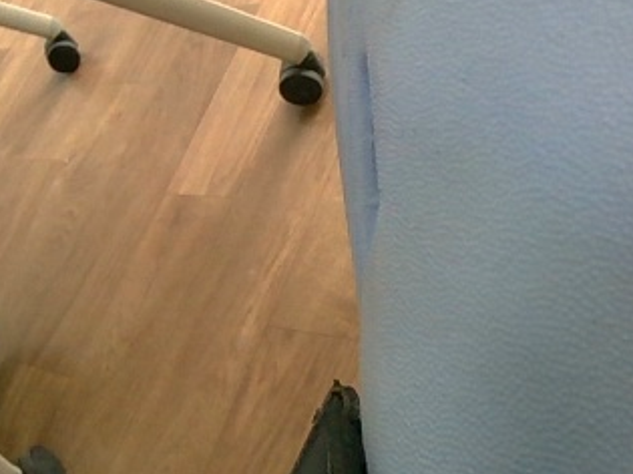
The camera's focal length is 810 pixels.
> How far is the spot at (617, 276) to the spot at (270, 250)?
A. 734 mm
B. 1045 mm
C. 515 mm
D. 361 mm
A
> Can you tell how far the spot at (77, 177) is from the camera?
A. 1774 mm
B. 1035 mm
B
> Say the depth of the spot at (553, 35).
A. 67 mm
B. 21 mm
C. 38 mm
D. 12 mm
A
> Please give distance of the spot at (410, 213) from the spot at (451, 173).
6 mm
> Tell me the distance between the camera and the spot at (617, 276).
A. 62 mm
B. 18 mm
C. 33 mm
A
